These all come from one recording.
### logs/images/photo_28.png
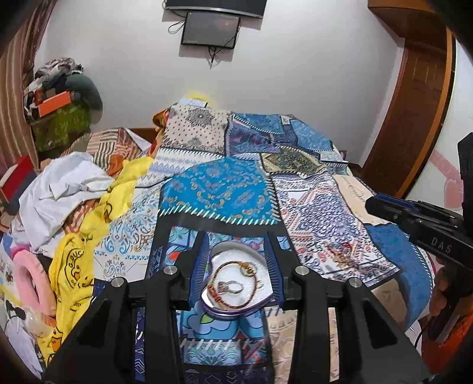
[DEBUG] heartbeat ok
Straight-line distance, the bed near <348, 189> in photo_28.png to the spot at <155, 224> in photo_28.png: 47.2 cm.
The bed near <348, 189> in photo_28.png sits 42.9 cm from the camera.
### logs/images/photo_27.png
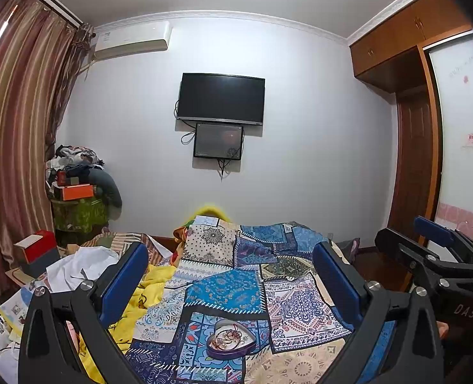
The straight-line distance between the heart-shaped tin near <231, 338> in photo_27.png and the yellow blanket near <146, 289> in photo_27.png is 35.0 cm.
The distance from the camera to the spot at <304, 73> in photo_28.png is 126.3 cm.
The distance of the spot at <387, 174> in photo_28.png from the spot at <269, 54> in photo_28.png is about 174.6 cm.
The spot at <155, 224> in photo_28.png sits 27.6 cm from the camera.
